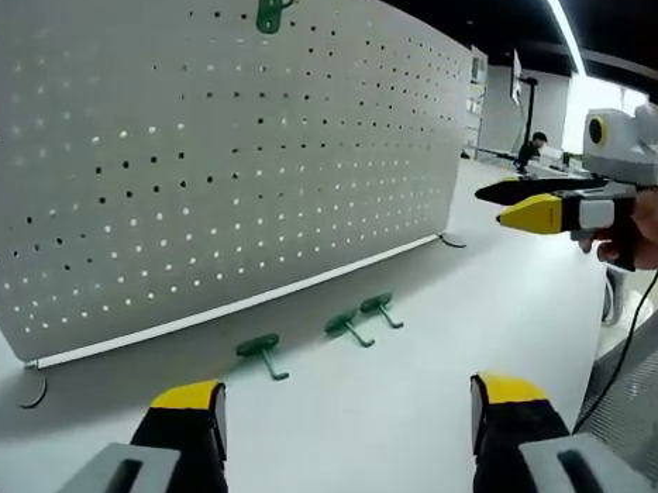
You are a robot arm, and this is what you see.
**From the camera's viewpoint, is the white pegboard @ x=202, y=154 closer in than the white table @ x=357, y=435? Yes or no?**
No

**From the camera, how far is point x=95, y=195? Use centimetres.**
19.1 cm

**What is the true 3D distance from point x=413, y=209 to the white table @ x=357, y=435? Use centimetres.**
36.6 cm

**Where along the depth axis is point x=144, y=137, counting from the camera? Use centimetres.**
20.3 cm

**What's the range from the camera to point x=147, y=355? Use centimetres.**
24.8 cm

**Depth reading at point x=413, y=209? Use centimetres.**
47.5 cm

